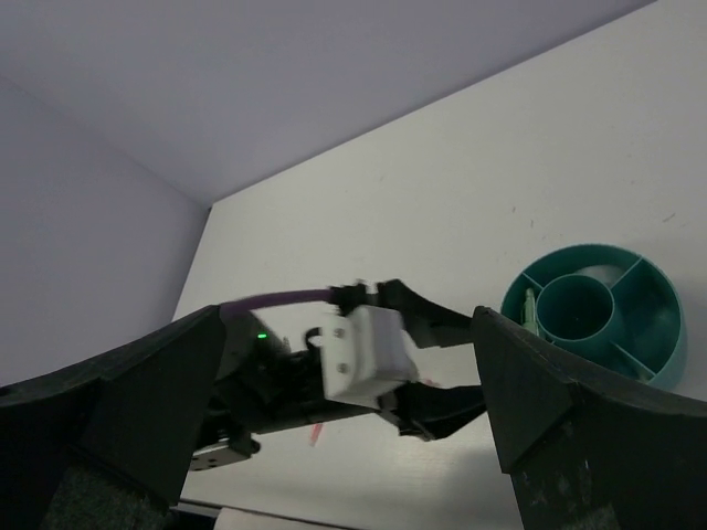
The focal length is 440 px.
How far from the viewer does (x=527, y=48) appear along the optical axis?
703mm

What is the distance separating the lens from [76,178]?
955 mm

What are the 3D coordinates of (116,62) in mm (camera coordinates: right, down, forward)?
(-467, -378, 811)

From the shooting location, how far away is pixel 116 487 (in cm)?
8.6

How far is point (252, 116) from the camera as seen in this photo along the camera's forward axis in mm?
894

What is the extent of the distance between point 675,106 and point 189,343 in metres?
0.627

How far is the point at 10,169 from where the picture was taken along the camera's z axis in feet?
2.803

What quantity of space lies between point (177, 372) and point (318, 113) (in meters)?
0.826

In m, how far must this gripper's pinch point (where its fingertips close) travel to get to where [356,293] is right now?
0.093

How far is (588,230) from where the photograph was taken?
20.31 inches

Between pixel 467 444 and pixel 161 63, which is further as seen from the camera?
pixel 161 63

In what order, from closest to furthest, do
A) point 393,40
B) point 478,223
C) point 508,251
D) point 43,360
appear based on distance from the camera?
point 508,251 → point 478,223 → point 393,40 → point 43,360

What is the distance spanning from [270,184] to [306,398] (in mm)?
809

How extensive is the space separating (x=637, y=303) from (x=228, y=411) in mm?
379

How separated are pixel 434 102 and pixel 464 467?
0.626 metres

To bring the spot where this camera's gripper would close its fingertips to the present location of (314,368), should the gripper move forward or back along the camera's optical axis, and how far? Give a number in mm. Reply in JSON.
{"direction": "forward", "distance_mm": 160}

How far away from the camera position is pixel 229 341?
9.99 inches

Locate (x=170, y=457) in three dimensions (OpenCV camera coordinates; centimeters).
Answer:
(-4.9, 5.0, 10.9)

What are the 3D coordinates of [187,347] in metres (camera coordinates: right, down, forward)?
(-0.049, 0.024, 0.119)

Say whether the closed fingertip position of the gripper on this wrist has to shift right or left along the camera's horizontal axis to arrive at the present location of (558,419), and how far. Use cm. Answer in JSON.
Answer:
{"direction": "right", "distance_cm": 4.4}

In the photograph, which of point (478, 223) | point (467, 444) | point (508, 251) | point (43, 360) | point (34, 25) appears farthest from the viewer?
point (43, 360)

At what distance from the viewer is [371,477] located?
0.530 meters

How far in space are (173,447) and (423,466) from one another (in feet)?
1.468

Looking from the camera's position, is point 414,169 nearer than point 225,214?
Yes

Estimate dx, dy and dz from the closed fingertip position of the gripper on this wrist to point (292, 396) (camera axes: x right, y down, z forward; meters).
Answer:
(-0.043, 0.075, 0.151)

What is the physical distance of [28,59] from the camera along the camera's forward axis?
0.827 m
